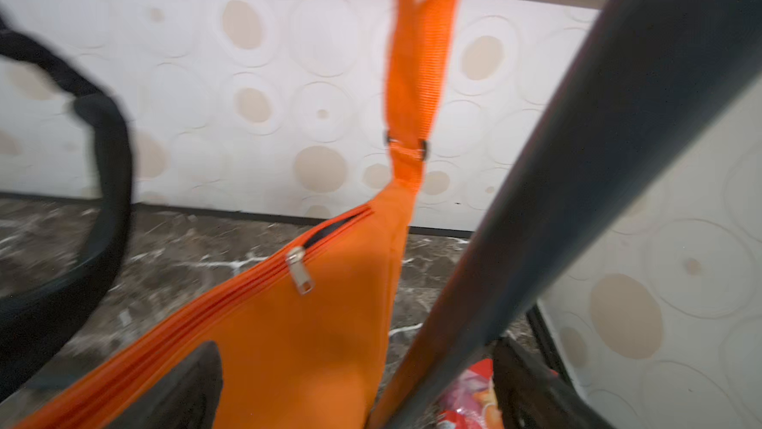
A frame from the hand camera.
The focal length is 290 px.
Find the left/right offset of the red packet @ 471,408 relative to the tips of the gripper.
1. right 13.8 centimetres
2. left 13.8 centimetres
1.
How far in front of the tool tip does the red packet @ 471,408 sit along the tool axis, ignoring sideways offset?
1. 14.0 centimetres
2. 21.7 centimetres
1.
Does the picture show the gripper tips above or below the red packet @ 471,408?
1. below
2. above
2.
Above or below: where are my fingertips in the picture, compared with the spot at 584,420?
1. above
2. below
1.
